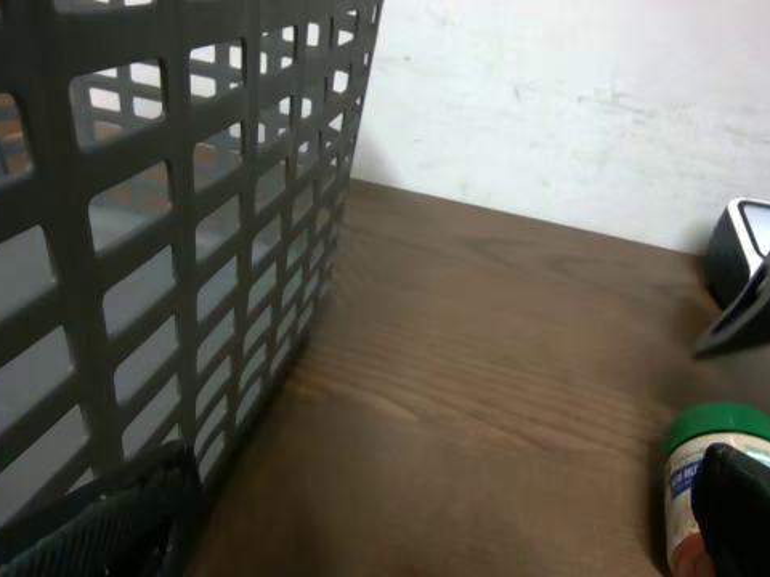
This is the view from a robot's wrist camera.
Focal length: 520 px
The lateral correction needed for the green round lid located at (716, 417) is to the right.
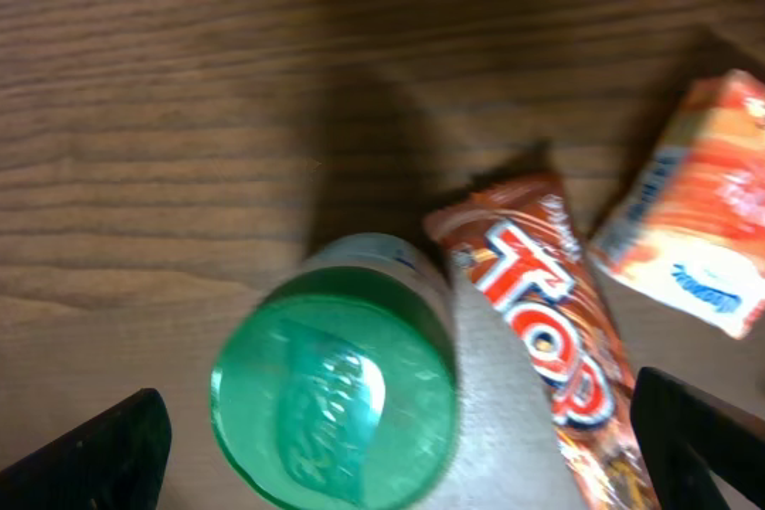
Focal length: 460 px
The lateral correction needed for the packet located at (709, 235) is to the right.
